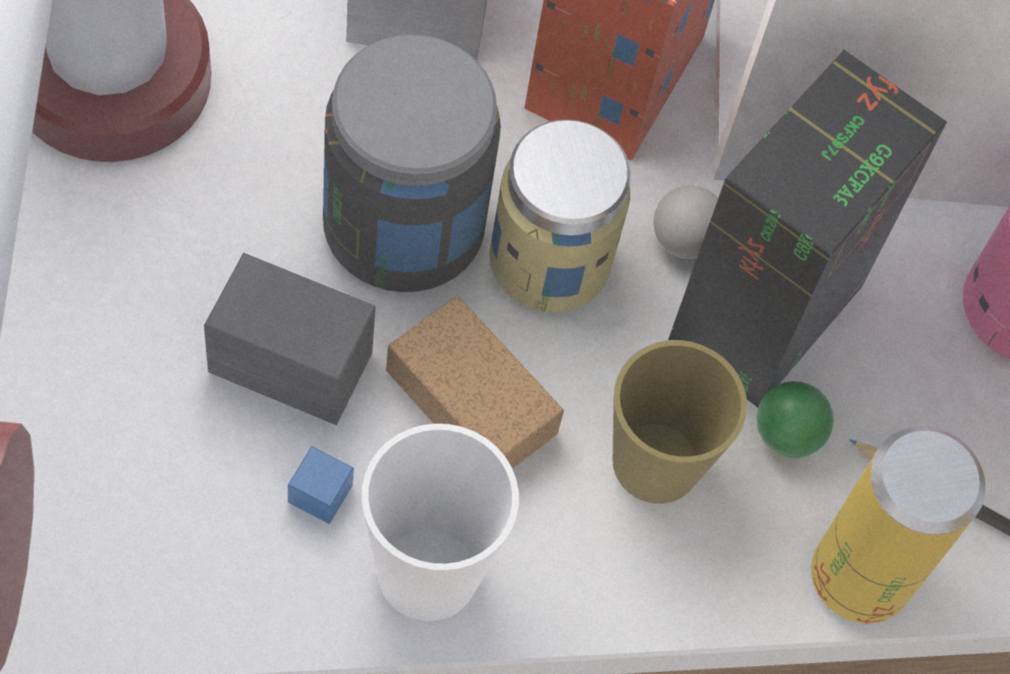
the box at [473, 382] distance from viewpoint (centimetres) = 106.2
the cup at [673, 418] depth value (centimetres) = 108.4
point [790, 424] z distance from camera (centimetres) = 106.2
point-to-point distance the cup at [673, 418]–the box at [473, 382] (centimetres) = 10.8
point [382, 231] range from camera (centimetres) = 105.6
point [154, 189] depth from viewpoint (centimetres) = 113.2
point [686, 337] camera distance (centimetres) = 110.1
